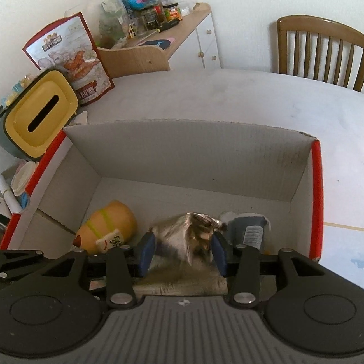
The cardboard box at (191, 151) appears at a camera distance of 19.6 cm.
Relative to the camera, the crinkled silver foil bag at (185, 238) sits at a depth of 11.6 cm.
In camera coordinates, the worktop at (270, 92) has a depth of 32.5 cm.
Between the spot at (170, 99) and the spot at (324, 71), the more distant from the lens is the spot at (324, 71).
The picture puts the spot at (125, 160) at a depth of 24.0 cm.
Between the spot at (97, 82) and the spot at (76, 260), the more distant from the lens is the spot at (97, 82).
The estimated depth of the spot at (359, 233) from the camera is 17.1 cm.
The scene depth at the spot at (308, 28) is 54.8 cm.
